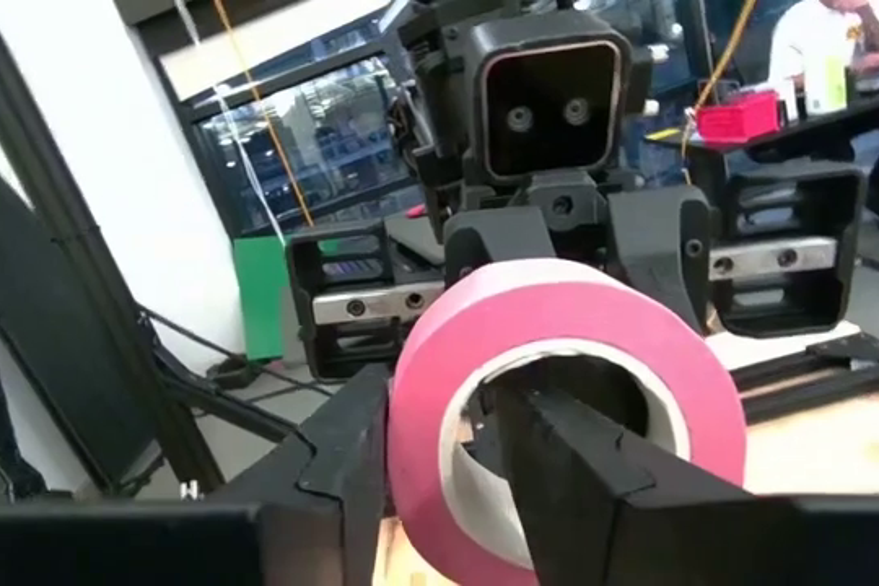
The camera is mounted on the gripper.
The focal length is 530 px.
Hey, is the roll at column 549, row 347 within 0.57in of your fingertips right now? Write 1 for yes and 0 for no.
0
